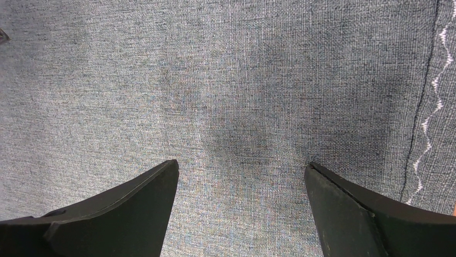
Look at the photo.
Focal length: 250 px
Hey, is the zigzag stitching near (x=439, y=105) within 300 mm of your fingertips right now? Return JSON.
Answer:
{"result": true}
